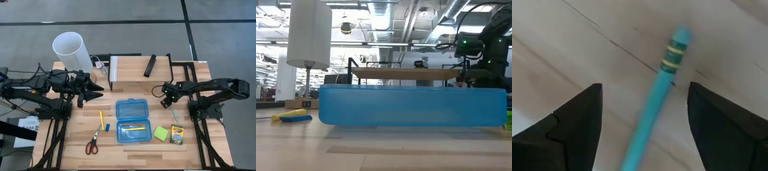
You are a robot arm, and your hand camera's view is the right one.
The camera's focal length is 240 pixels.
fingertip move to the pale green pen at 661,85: Right 0.7 centimeters; up 0.4 centimeters; forward 0.1 centimeters.
